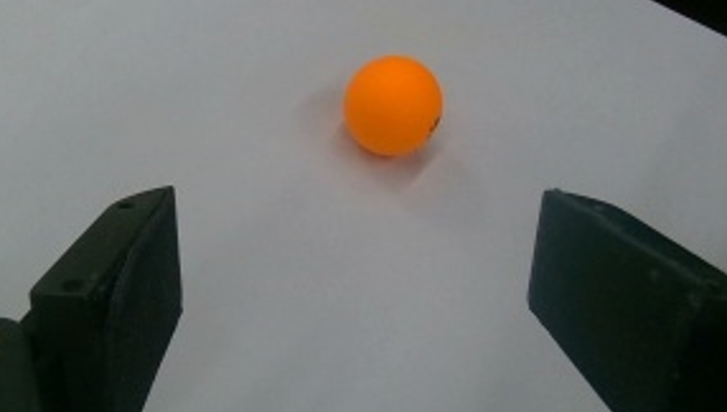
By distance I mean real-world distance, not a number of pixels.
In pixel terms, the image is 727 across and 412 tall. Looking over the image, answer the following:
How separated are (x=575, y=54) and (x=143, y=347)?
0.290 metres

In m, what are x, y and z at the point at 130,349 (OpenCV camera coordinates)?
(-0.033, 0.020, 0.074)

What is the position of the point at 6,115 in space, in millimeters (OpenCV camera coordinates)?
(-145, -37, 208)

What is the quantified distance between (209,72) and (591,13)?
0.728 feet

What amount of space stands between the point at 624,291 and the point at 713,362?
0.014 m

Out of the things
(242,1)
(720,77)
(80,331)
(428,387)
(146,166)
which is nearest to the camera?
(80,331)

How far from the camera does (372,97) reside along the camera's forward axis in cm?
21.9

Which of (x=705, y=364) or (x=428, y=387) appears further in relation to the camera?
(x=428, y=387)

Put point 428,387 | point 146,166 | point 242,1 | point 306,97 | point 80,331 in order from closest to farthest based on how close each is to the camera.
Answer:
point 80,331, point 428,387, point 146,166, point 306,97, point 242,1

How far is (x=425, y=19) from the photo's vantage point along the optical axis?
300mm

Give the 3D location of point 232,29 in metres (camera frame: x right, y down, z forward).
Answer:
(-0.064, -0.086, 0.265)

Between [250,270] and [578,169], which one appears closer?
[250,270]

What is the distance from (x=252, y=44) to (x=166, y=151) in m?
0.076

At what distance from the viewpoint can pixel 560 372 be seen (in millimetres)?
206

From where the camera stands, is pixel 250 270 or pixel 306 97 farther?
pixel 306 97

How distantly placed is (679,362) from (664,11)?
33.3 cm

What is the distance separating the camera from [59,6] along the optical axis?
0.248 metres

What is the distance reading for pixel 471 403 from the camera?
19.1 centimetres

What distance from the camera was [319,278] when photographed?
202 millimetres

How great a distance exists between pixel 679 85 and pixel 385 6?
161mm

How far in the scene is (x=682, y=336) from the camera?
76 millimetres

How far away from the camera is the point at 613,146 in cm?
27.6

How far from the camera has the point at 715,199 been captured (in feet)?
0.890
